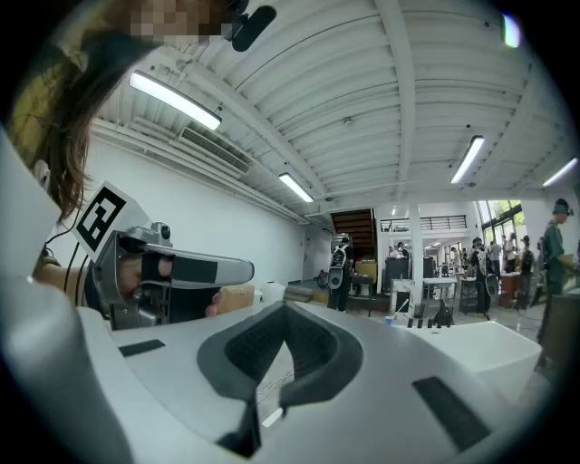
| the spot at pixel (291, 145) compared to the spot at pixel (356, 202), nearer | spot at pixel (291, 145) |
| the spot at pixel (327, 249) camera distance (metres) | 5.7 |
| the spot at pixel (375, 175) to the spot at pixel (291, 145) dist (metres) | 1.8 |
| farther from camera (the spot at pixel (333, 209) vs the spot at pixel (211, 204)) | spot at pixel (333, 209) |
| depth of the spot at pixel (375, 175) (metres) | 2.4 |
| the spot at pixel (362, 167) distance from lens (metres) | 2.2 |
